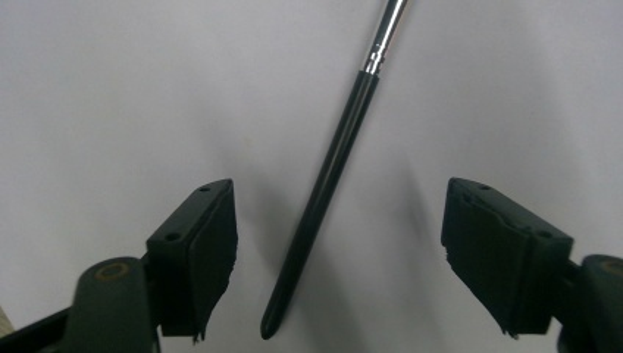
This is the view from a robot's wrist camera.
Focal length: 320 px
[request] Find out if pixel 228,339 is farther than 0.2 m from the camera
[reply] no
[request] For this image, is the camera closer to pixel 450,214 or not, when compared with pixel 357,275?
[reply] yes
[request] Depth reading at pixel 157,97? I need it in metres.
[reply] 0.109
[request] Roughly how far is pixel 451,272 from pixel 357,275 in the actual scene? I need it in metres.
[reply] 0.034
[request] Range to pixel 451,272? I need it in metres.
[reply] 0.116
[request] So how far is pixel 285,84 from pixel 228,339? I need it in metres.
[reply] 0.098
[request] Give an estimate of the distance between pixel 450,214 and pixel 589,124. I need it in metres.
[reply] 0.065
